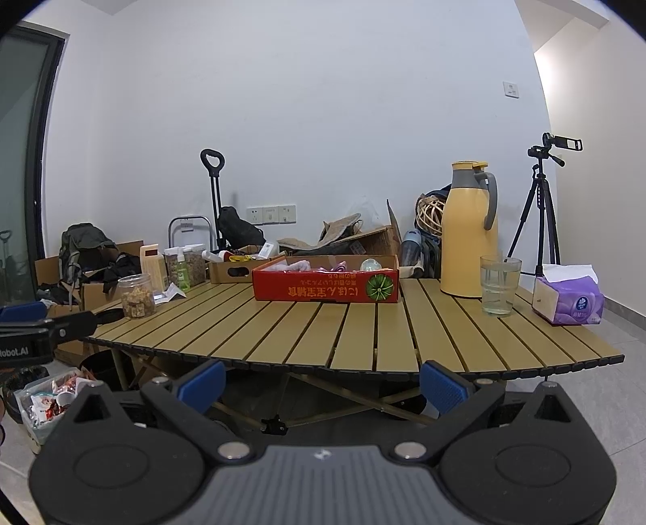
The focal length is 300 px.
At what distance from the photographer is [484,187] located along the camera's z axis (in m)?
0.58

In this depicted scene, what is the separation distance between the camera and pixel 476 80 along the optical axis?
110.0cm

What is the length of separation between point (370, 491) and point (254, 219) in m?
1.53

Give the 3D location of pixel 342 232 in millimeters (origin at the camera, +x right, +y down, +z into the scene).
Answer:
(69, -214, 1075)

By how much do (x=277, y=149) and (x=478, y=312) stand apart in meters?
1.23

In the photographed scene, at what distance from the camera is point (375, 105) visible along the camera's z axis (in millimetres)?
1231

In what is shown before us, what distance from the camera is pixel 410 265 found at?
94.8cm

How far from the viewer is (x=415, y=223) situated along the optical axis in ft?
4.25

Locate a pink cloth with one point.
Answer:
(341,267)

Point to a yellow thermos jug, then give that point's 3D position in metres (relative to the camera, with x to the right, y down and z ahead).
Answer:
(468,230), at (0.315, -0.132, 0.592)

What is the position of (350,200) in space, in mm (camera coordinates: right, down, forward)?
(124, -427, 1374)

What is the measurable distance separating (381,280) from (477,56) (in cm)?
145.7

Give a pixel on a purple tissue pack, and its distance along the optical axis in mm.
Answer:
[567,297], 405 mm

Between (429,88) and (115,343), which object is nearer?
(115,343)

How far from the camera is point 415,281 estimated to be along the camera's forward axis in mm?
810

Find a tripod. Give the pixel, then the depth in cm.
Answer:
(543, 208), 96.7 cm

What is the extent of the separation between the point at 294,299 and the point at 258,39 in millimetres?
1527

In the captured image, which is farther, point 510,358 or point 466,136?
point 466,136

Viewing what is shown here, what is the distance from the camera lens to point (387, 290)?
61.7 centimetres

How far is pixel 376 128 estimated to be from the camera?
1.26m

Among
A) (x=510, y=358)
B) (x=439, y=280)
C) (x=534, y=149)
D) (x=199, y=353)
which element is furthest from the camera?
(x=534, y=149)

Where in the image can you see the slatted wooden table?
(363, 335)

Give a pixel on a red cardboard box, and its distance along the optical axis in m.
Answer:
[323, 285], 0.644 m
